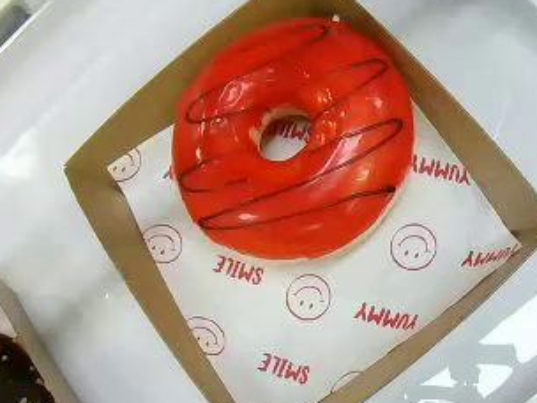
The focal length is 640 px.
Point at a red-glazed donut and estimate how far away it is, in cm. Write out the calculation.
Position in the image: (302, 207)
Opposite edges: (173, 138), (412, 138)
Apparent size = 412 - 173 = 239 px
Real size ~ 8.8 cm
Depth = focal length * real size / apparent size = 640 * 8.8 / 239 = 23.6 cm
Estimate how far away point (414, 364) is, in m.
0.234
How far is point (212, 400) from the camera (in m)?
0.227
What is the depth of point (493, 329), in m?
0.231
